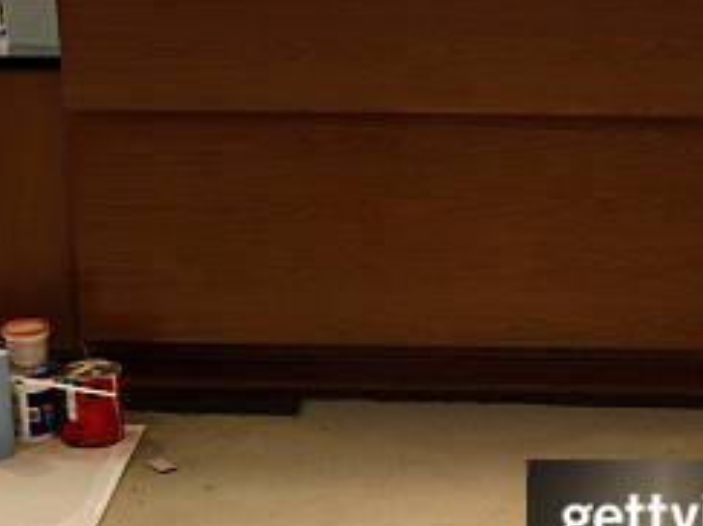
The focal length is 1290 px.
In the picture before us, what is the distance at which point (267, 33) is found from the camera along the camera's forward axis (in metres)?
3.00

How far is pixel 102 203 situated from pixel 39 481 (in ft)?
2.43

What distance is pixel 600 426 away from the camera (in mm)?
3069

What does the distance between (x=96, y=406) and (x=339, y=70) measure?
3.12 feet

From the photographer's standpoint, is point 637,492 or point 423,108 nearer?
point 637,492

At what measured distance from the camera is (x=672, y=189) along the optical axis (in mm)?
3062

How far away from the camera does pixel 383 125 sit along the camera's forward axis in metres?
3.08

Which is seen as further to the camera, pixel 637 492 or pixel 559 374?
pixel 559 374

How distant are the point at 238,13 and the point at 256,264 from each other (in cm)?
60

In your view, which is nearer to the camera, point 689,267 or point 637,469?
point 637,469

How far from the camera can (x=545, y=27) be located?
9.70 ft

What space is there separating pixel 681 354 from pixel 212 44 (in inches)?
54.0

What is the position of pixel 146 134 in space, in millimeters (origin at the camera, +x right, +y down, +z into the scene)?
(-488, -304, 3100)

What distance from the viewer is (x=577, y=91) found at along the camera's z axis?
2994mm

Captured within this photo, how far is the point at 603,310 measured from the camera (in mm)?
3142

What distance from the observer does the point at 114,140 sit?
10.2 feet

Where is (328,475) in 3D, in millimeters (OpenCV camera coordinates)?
(-51, 466, 2798)

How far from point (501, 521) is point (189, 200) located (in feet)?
3.67

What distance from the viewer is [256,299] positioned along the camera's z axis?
10.4 ft

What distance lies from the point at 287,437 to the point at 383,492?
1.23 ft

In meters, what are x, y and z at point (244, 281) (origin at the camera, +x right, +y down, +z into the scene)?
(-0.26, 0.05, 3.17)
